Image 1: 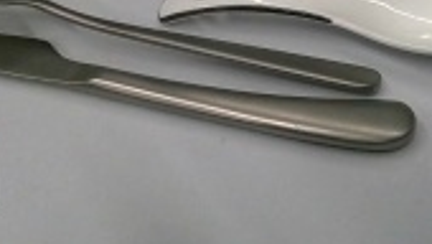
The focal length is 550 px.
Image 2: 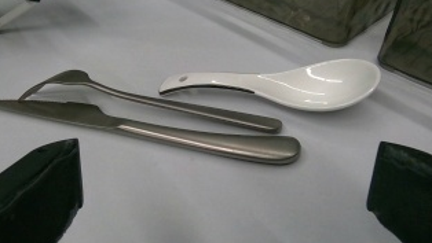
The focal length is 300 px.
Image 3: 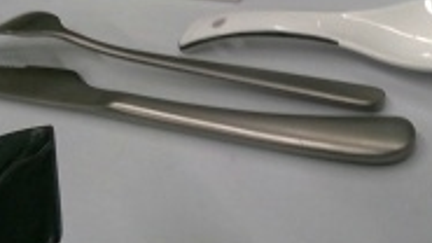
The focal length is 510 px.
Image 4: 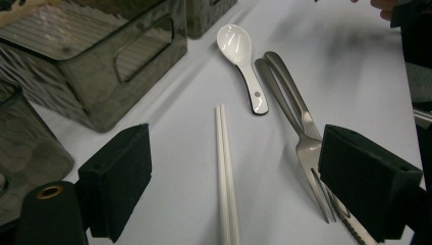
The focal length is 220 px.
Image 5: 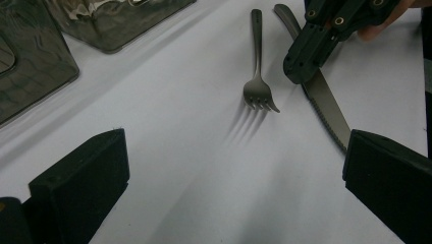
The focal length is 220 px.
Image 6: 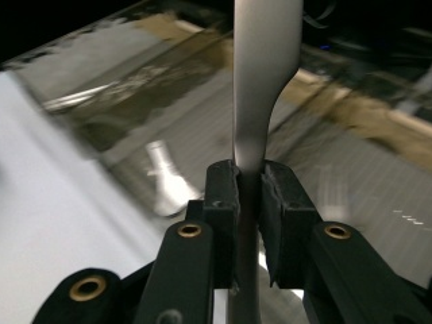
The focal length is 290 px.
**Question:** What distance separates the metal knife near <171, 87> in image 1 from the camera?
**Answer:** 187 mm.

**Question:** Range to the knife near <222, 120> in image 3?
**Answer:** 174 mm.

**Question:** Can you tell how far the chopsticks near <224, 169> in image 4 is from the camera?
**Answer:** 182 mm.

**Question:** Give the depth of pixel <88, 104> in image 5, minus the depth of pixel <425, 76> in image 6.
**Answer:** -1250 mm.

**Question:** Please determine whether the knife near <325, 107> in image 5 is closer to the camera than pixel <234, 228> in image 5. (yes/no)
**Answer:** No.

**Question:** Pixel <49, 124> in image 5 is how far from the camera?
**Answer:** 154 mm.

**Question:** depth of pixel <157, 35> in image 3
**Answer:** 222 mm.

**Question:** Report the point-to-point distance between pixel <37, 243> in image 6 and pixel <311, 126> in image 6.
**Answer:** 325 mm.

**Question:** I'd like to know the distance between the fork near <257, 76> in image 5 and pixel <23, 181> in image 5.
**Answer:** 183 mm.

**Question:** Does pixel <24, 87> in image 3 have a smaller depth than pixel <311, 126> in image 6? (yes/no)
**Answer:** Yes.

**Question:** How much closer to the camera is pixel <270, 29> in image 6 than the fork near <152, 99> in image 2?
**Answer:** 112 mm.

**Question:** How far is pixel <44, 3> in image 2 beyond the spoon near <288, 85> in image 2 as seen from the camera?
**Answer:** 156 mm.

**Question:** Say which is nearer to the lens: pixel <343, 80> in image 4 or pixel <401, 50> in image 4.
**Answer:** Pixel <343, 80> in image 4.

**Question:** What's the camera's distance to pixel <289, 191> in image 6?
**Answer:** 79 mm.

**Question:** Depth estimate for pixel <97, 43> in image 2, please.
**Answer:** 267 mm.

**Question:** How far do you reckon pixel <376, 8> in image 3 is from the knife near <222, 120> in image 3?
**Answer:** 83 mm.

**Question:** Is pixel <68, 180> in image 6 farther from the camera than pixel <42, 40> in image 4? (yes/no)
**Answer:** Yes.

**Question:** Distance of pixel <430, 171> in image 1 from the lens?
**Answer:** 164 mm.

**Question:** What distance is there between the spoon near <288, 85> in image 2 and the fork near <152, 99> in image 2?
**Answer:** 87 mm.

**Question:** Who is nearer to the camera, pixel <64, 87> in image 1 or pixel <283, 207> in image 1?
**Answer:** Pixel <283, 207> in image 1.

